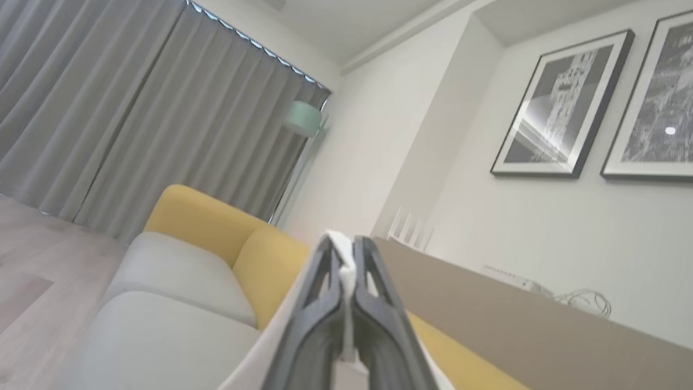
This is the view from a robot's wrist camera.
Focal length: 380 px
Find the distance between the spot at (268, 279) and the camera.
183 centimetres
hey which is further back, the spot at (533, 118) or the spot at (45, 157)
The spot at (45, 157)
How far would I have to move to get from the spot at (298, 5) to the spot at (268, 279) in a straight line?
238 centimetres
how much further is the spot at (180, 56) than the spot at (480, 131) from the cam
132 centimetres
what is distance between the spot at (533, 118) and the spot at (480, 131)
34 centimetres
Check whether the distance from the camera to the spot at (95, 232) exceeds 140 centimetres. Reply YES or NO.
YES
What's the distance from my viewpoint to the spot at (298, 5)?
319 centimetres
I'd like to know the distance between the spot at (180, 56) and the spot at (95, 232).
162 centimetres
